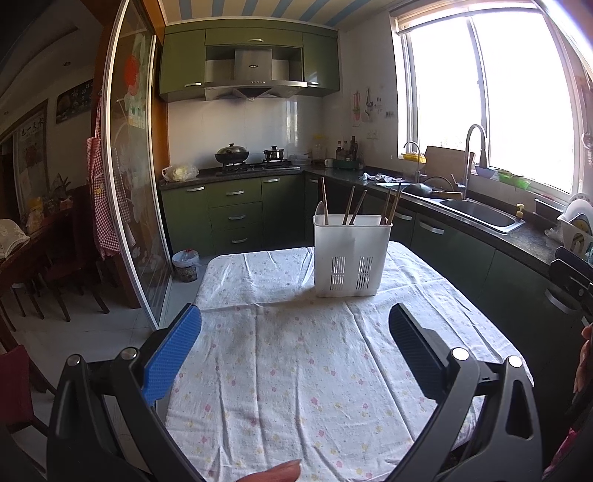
Ranking the wrinkled white tablecloth @ (297, 370) and the white plastic holder @ (352, 256) by distance from the camera, which comes out farther? Answer in a sentence.
The white plastic holder is the farther one.
How wide is the white plastic holder @ (352, 256), so I know how far to open the claw? Answer in a sentence.
I'd estimate 13.8 cm.
